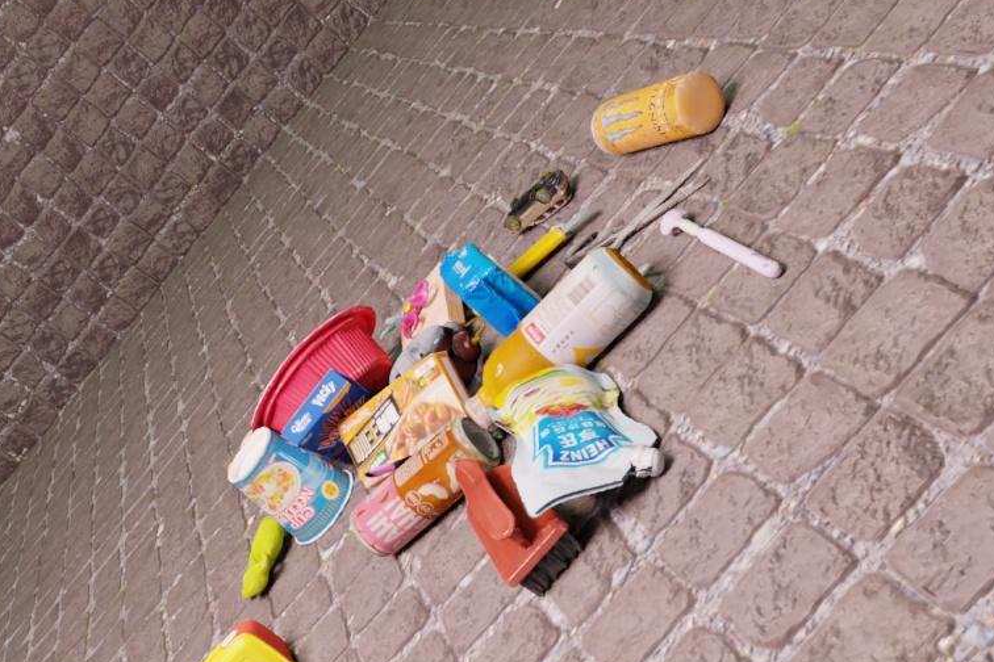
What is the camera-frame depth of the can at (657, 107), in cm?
118.4
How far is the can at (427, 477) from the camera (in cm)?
109.3
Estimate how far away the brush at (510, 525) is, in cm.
93.9
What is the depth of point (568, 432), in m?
0.920
